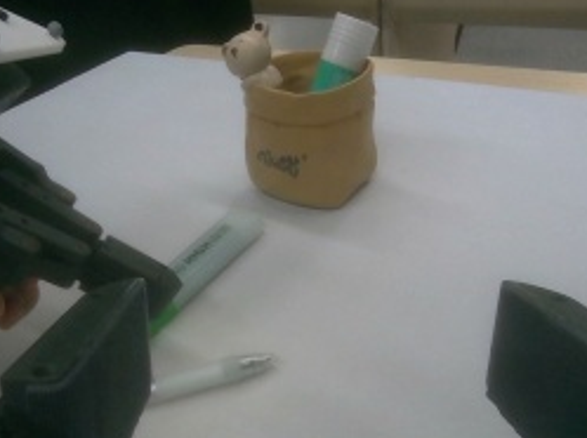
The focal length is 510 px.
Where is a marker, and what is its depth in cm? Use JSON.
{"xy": [222, 243], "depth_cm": 29.4}
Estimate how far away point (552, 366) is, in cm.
8.2
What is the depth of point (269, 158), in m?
0.319
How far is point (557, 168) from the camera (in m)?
0.324
